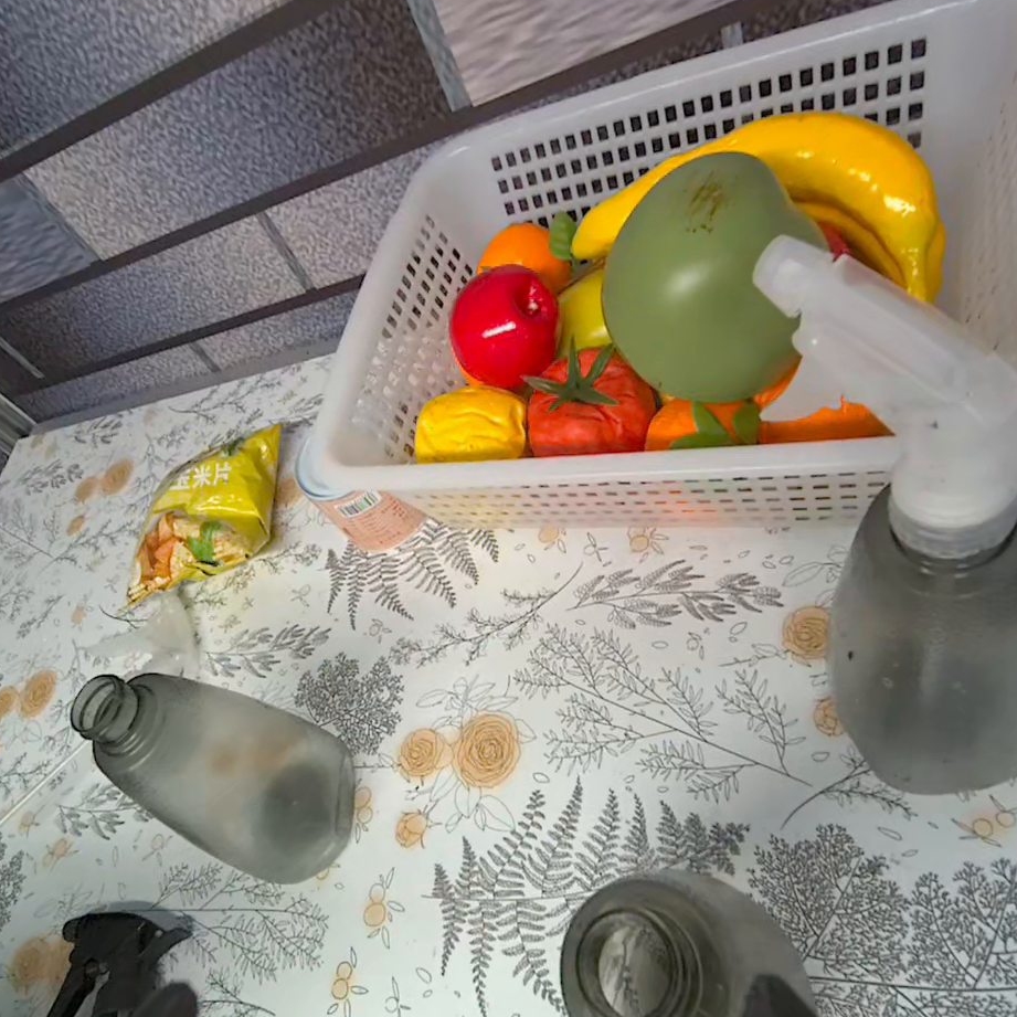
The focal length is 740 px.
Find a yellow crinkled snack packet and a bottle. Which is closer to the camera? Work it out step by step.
Yellow crinkled snack packet: at (213, 507), depth ≈ 55.3 cm
Bottle: at (235, 770), depth ≈ 34.6 cm
Compare the depths: 34.6 < 55.3
Closer to the camera: bottle
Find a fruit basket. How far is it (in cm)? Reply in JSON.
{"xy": [956, 65], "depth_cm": 37.5}
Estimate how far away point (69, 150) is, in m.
0.568
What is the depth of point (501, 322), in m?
0.401
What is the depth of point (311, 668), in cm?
48.6
